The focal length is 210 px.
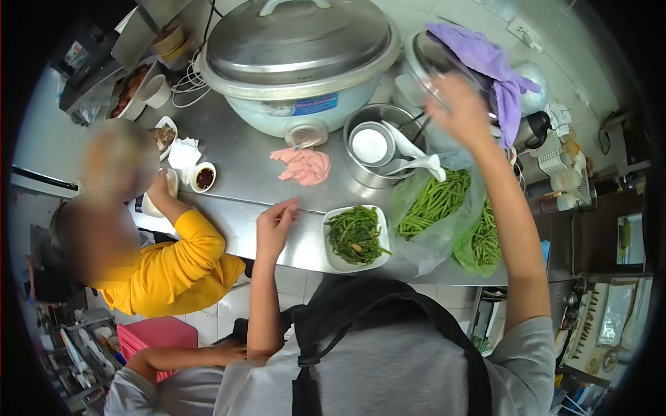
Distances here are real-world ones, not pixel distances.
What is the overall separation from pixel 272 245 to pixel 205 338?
59.11 inches

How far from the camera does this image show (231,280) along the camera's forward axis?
0.751 metres

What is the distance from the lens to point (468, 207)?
1.469ft

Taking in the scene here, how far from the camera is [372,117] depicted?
1.768ft

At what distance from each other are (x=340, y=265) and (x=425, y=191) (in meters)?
0.267

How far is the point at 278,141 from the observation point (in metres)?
0.560

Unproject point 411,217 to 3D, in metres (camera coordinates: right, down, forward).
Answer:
(0.179, 0.000, 0.478)

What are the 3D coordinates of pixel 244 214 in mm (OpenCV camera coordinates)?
(-240, -7, 536)

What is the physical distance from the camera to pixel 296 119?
16.26 inches

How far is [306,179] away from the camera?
536 mm

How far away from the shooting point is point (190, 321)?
47.13 inches

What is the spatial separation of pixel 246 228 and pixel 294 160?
21.8cm

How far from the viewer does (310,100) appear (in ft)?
1.140

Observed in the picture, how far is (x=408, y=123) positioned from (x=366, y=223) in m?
0.271

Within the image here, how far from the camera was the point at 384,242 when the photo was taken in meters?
0.501

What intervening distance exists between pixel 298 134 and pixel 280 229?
0.217 m

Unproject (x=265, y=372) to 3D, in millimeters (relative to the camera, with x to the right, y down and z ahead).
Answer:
(-82, 184, 195)
